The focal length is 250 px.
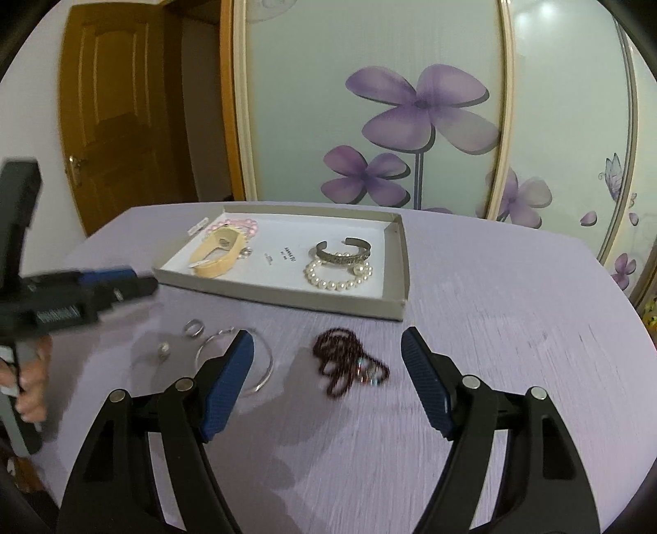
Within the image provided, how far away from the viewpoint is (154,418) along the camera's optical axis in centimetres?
5.6

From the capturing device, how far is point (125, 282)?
13.2cm

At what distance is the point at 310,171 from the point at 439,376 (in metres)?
0.77

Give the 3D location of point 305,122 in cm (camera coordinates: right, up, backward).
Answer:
(-7.0, 43.1, -66.9)

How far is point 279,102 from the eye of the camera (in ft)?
2.10

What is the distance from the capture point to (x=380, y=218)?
14.34 inches

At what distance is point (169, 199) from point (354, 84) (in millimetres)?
1521

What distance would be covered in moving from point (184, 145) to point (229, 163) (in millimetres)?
1247

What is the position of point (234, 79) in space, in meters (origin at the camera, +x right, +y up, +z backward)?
(-0.293, 0.582, -0.592)

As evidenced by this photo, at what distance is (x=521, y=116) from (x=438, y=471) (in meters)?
0.91

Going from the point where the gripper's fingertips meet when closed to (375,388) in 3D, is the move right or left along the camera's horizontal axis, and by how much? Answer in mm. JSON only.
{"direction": "right", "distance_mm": 34}

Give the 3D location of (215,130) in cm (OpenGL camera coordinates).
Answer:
(-107.6, 128.8, -198.6)

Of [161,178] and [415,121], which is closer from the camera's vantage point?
[415,121]

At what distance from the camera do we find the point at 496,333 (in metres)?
0.20

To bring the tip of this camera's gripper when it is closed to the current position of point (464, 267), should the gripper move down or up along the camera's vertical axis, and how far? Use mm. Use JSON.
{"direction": "up", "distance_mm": 35}

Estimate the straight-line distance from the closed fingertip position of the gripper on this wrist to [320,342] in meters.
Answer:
0.08

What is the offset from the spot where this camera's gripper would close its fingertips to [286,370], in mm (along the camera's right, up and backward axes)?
(-34, -45, -56)

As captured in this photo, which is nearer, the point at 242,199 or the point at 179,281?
the point at 179,281

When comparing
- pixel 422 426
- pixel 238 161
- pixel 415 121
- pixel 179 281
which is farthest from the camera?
pixel 238 161

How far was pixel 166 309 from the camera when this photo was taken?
237mm

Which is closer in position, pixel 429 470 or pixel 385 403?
pixel 429 470

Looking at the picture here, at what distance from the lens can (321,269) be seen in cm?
29.0

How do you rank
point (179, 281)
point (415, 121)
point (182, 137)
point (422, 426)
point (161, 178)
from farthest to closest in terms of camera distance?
1. point (182, 137)
2. point (161, 178)
3. point (415, 121)
4. point (179, 281)
5. point (422, 426)

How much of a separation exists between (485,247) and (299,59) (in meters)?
0.69

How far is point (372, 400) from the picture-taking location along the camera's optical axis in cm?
16.2

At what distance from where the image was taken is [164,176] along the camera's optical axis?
139.7 centimetres

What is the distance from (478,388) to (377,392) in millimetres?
115
